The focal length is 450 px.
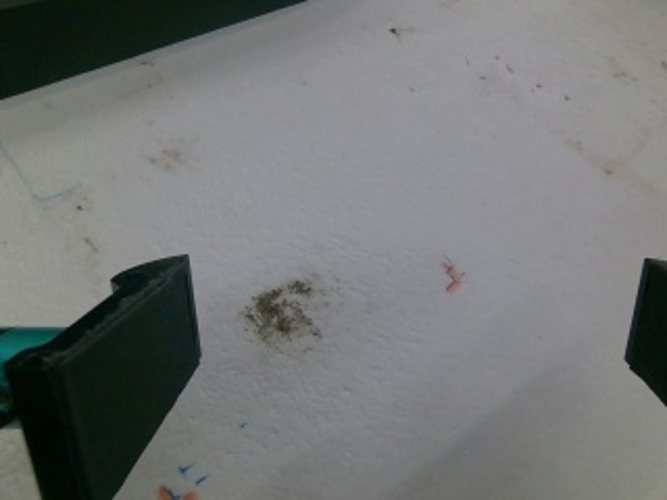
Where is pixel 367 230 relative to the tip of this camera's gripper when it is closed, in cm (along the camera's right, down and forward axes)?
(-0.7, -1.3, 4.2)

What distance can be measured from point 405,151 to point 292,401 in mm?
104

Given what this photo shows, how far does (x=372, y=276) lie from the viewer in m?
0.144

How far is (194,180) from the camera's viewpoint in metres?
0.160

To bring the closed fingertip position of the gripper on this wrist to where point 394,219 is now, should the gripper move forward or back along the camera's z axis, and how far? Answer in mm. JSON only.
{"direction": "forward", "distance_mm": 46}

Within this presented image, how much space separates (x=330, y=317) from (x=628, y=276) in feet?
0.351

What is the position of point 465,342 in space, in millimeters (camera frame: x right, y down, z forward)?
(40, 28, 134)

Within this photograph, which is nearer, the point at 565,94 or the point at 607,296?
the point at 607,296

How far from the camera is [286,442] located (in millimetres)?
116

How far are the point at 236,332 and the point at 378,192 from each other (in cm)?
7.0

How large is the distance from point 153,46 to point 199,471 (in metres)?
0.168

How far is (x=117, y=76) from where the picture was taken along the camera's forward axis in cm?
18.5

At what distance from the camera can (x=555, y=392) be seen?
0.128 metres

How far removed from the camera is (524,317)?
0.461 ft

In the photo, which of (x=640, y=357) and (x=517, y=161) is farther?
(x=517, y=161)

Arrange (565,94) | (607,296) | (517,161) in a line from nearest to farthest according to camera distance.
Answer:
(607,296) < (517,161) < (565,94)

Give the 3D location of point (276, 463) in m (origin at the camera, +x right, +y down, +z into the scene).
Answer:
(-0.014, 0.053, 0.114)

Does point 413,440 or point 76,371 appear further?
point 413,440

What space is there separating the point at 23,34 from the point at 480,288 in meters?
0.180

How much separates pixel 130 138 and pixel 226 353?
9.1 cm

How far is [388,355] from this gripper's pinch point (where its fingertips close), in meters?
0.031

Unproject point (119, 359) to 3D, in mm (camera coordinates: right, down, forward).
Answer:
(-31, 16, 68)

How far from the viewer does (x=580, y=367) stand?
0.133m

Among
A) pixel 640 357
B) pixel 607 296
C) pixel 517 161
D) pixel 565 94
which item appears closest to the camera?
pixel 640 357

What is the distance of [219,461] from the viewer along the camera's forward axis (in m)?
0.113

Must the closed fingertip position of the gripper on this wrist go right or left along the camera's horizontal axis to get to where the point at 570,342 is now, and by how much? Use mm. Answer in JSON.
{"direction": "right", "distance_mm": 56}

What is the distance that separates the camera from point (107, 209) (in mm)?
150
